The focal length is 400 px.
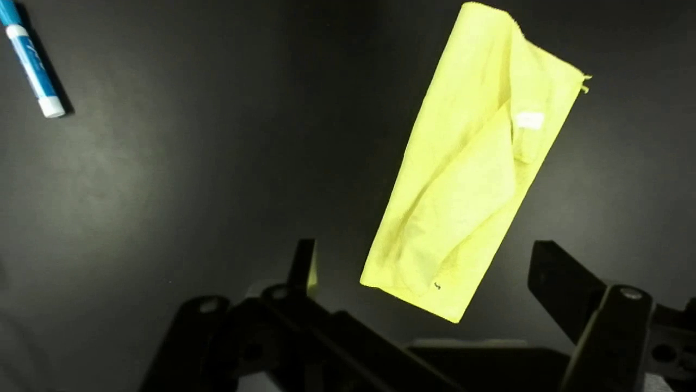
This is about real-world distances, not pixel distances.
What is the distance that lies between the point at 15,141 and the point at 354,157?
0.385 meters

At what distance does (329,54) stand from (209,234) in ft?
0.818

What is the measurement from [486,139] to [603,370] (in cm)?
36.4

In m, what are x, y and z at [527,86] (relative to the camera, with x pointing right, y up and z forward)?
(0.183, 0.115, 0.412)

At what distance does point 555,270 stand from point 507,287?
0.368 metres

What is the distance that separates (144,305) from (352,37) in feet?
1.319

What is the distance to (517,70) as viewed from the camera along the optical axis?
1.342 feet

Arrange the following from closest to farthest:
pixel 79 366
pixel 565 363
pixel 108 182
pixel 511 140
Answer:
pixel 565 363 → pixel 511 140 → pixel 108 182 → pixel 79 366

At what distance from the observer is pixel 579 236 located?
46.6cm

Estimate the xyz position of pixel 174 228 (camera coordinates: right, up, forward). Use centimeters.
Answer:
(-20.8, -3.6, 47.2)

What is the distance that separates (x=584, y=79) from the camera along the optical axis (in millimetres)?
431

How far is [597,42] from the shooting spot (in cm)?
42.3

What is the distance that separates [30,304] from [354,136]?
1.472ft

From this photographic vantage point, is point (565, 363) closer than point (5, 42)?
Yes

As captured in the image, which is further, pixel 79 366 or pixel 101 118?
pixel 79 366

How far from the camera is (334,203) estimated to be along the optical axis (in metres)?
0.462

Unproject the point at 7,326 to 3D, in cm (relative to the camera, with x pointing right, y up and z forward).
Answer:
(-42.8, -16.1, 50.0)

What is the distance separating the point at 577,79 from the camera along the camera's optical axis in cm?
42.8

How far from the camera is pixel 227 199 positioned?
0.463 m

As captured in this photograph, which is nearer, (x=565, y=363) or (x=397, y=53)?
(x=565, y=363)

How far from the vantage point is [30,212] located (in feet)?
1.538

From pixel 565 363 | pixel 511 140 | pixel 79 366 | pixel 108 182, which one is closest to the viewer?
pixel 565 363

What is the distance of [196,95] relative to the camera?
0.440 meters
